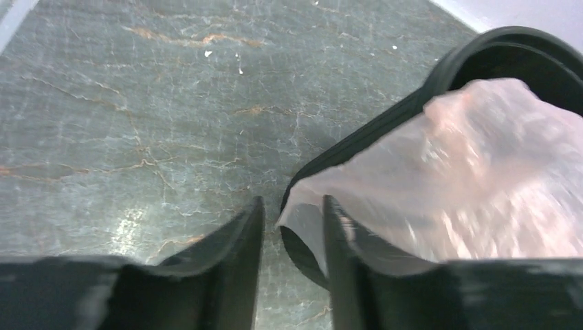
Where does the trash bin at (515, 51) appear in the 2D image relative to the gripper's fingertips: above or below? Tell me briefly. The trash bin at (515, 51) appears above the gripper's fingertips in the 2D image.
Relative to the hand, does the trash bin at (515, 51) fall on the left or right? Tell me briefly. Easy: right.
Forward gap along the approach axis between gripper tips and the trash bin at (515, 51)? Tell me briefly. Approx. 10.6 cm.
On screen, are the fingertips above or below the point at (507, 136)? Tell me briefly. The fingertips appear below the point at (507, 136) in the 2D image.
